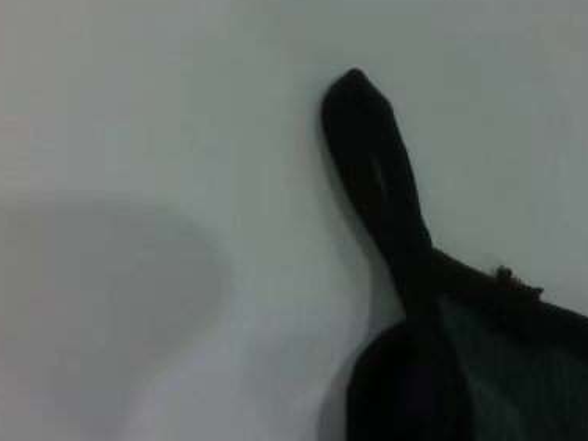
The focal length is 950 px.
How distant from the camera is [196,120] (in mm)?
204

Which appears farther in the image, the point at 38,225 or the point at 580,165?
the point at 580,165

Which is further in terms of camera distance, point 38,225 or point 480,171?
point 480,171

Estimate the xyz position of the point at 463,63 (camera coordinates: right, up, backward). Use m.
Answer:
(0.040, 0.037, -0.222)

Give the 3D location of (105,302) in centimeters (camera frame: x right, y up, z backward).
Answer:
(-3.7, -1.6, -19.0)

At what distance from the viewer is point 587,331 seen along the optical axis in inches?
7.90

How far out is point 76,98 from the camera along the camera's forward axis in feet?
0.652

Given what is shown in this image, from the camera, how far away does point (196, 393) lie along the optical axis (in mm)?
190

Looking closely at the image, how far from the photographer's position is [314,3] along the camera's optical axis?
0.711ft

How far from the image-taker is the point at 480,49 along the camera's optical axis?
224 millimetres

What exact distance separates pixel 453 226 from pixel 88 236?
3.10 inches

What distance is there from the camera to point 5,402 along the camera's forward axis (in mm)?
182

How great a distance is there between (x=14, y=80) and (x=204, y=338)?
65 mm

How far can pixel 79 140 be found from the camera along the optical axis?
197mm

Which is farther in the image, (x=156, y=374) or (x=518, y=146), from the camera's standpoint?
(x=518, y=146)

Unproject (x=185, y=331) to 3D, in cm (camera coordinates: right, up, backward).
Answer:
(-2.2, -2.2, -19.2)

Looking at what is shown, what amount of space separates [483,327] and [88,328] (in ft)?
0.261

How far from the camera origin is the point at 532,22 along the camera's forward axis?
0.752 ft

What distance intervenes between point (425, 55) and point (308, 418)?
0.286ft

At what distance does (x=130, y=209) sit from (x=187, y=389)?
3.8cm
